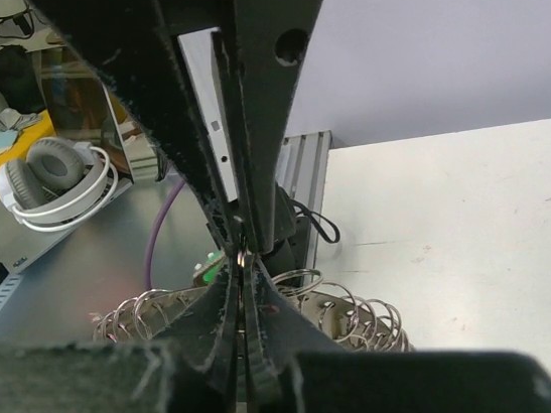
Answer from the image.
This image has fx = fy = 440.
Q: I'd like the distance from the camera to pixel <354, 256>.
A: around 50.0 cm
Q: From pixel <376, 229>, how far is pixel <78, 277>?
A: around 41.9 cm
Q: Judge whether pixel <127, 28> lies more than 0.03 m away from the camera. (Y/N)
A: Y
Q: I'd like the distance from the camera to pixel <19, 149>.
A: around 228.3 cm
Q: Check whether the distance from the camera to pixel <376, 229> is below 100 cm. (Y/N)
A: Y
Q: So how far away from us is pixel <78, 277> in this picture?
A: around 60.7 cm
